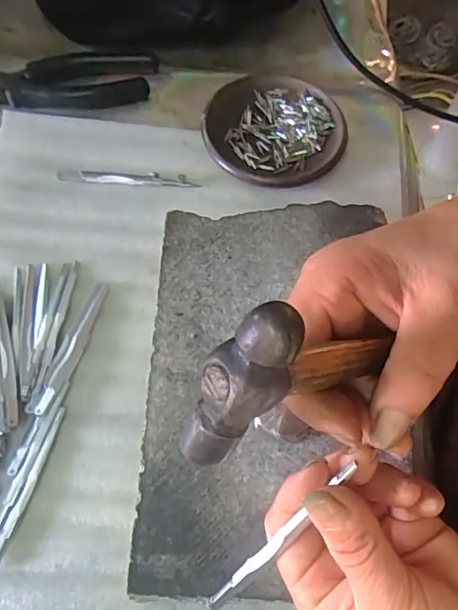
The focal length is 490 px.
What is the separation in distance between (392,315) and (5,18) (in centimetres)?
53.0

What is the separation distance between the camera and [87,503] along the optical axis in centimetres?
29.9

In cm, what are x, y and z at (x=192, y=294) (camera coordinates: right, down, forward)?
(-2.1, -0.5, 30.5)

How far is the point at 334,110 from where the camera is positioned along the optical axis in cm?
43.1

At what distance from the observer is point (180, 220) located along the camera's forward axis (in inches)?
12.98

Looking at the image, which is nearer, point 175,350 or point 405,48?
point 175,350

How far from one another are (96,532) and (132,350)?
0.123m

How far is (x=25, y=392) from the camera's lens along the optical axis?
329 millimetres

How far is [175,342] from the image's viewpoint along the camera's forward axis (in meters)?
0.289

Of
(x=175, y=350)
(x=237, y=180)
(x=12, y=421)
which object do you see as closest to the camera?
(x=175, y=350)

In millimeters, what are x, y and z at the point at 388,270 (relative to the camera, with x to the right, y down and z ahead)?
(59, -12, 177)

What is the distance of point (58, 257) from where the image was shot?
387 millimetres

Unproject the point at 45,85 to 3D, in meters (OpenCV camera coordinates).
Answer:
(-0.145, -0.173, 0.450)

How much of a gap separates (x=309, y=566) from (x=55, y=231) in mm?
310

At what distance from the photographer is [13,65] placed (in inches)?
18.36

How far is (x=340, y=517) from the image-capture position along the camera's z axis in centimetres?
16.6

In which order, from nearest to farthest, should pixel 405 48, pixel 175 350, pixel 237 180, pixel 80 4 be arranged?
pixel 175 350 < pixel 237 180 < pixel 80 4 < pixel 405 48

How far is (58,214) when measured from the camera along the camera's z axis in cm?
40.4

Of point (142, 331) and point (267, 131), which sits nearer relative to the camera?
point (142, 331)

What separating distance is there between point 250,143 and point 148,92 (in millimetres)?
102

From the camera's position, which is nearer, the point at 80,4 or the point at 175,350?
the point at 175,350

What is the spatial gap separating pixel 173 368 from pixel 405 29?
1215mm

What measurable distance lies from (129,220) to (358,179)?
7.31 inches
